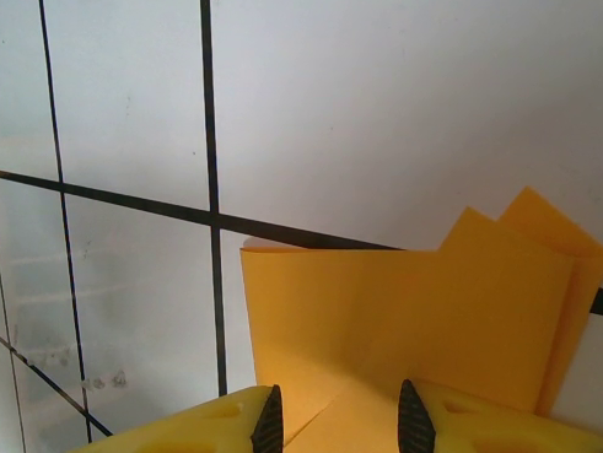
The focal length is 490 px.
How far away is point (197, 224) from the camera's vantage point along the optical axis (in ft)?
0.441

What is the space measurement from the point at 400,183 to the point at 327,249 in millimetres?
22

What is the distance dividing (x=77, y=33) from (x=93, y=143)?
3.6 cm

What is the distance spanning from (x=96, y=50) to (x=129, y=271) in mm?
72

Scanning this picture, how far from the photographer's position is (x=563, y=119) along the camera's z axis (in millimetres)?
67

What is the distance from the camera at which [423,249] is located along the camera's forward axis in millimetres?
86

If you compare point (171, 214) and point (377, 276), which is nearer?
point (377, 276)

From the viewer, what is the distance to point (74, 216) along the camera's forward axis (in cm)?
19.2

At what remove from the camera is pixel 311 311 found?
0.347 feet

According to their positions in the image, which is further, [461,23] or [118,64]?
[118,64]

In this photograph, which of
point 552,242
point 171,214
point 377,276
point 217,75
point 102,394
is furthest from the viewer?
point 102,394

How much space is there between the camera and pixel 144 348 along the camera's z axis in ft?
0.552

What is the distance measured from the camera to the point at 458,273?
0.265 feet

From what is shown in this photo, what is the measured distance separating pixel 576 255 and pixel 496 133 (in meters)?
0.022

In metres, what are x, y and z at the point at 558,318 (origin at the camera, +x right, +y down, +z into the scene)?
(0.039, 0.014, 0.071)

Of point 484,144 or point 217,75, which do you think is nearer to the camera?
point 484,144

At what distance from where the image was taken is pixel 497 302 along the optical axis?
0.250ft

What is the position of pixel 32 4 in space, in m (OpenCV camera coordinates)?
(-0.101, -0.084, 0.188)

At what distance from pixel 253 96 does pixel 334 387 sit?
0.220 ft

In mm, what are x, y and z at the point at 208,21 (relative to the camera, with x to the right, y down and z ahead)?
(-22, -49, 118)

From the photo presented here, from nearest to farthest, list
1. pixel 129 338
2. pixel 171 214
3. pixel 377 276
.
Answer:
1. pixel 377 276
2. pixel 171 214
3. pixel 129 338

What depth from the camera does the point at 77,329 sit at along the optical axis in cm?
20.8

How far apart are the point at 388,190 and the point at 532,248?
2.8cm
